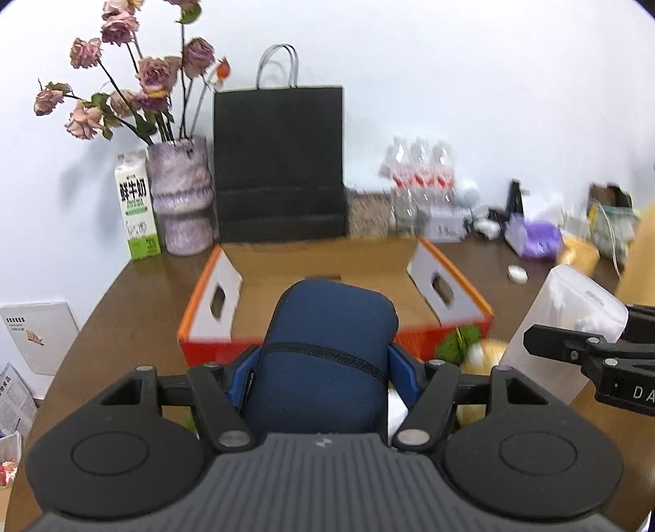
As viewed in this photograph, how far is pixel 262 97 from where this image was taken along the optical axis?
513 millimetres

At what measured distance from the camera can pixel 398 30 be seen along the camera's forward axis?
55.6 cm

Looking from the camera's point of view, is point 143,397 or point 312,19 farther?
point 312,19

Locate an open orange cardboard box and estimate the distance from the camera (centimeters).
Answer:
[455, 282], 37.5 centimeters

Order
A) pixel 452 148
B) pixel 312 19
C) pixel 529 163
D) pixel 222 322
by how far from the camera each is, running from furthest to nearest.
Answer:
pixel 529 163 > pixel 452 148 > pixel 312 19 > pixel 222 322

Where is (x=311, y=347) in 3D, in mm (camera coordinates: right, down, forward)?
(-6, 32, 132)

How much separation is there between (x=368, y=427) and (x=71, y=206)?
886 millimetres

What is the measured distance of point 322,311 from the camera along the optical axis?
15.1 cm

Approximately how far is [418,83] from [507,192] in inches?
17.30

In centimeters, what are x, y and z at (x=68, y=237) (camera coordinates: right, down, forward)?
(-72.4, -10.2, 63.0)

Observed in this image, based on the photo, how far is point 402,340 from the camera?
293 millimetres

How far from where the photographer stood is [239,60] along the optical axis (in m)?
0.543

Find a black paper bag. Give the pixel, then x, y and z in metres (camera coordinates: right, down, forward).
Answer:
(278, 163), at (-0.092, -0.216, 0.572)

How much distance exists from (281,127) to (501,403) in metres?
0.586

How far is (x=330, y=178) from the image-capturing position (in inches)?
23.46

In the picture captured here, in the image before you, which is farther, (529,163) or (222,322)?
(529,163)

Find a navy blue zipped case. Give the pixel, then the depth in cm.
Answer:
[332, 327], 14.2 cm

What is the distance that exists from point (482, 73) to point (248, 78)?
24.46 inches

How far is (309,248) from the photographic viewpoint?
46.5 cm

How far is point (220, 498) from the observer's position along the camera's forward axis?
40 mm

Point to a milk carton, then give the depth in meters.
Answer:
(137,204), 0.557 meters
